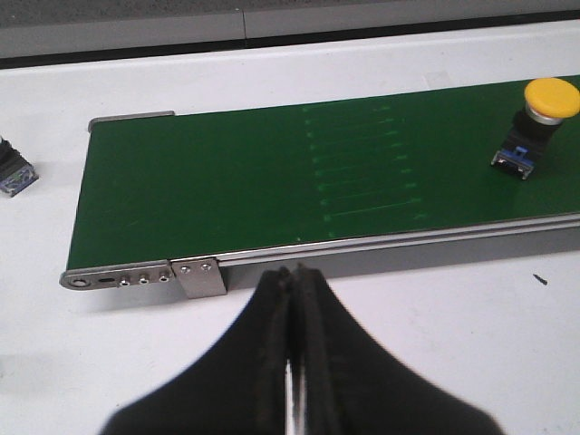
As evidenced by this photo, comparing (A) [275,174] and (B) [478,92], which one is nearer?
(A) [275,174]

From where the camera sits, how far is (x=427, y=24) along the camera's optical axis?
581 millimetres

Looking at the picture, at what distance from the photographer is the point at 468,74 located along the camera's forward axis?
535 mm

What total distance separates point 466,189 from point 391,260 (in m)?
0.092

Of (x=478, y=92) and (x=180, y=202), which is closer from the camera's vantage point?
(x=180, y=202)

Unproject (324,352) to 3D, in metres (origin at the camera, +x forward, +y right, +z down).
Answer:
(0.077, 0.006, 0.027)

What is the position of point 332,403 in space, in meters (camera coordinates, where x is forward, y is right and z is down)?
(0.064, 0.006, 0.029)

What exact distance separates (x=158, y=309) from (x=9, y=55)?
395mm

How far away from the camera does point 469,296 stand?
38.2 cm

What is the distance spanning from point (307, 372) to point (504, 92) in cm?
41.4

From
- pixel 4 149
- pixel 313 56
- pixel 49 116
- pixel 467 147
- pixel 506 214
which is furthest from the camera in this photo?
pixel 313 56

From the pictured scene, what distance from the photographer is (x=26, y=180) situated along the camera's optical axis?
1.482ft

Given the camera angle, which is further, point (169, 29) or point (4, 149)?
point (169, 29)

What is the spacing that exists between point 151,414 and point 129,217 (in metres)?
0.314

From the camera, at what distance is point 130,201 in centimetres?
36.0

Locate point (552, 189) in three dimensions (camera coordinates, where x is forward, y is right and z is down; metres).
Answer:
(0.357, 0.208, -0.006)

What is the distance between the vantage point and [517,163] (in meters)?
0.354

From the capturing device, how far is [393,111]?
409 millimetres

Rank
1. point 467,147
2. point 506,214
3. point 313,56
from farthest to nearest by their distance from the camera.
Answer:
point 313,56, point 467,147, point 506,214

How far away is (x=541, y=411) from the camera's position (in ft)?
1.084

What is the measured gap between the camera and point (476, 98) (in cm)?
41.6

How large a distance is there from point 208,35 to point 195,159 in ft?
0.792

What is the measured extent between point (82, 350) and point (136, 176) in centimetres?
14.7
